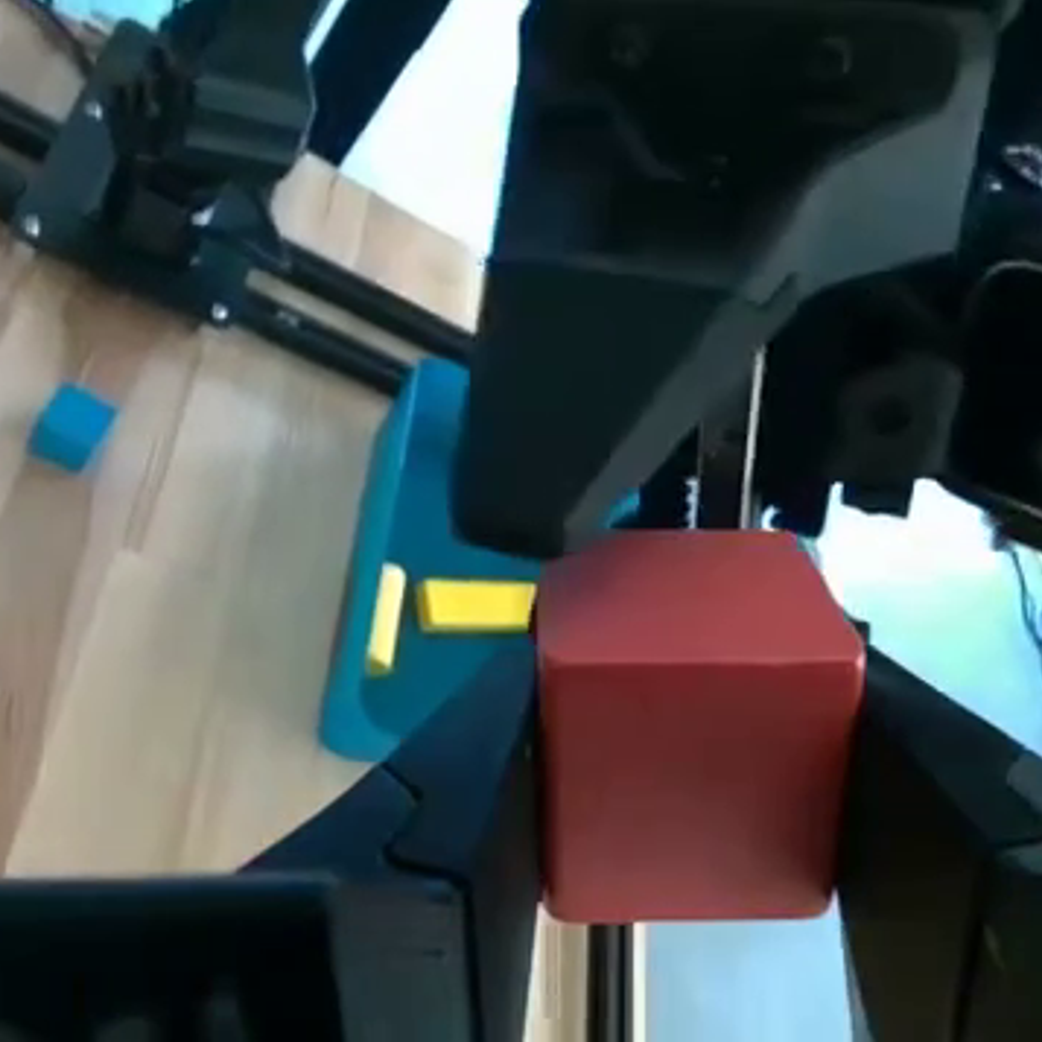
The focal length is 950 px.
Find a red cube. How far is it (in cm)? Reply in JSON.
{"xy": [696, 634], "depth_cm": 8.4}
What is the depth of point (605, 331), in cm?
9.2
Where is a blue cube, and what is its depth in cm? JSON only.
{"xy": [80, 415], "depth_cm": 48.7}
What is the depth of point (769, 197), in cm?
10.1
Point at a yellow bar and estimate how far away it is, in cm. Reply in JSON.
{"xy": [468, 605], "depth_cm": 61.3}
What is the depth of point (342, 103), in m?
0.88
